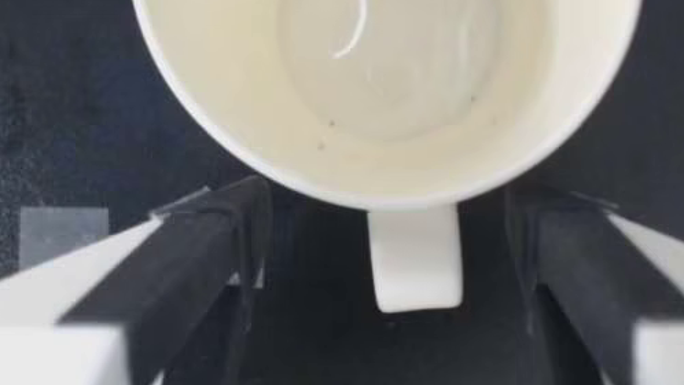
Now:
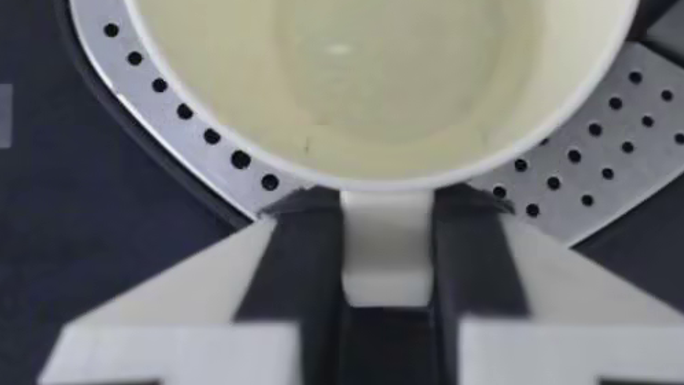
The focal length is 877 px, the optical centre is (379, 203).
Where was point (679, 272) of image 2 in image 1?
out of view
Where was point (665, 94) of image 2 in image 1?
out of view
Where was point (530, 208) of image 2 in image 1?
out of view
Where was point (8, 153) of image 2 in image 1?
out of view
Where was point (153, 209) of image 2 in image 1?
out of view
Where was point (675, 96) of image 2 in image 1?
out of view
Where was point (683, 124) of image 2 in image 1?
out of view
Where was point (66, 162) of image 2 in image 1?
out of view
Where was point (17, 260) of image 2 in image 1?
out of view
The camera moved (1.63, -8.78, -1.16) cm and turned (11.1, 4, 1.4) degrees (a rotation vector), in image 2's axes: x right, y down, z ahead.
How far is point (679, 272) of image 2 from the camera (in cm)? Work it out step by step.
Match in image 1: out of view, so can't triangulate
Depth: about 25.0 cm
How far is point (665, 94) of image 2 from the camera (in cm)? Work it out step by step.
Match in image 1: out of view, so can't triangulate
Depth: about 23.1 cm
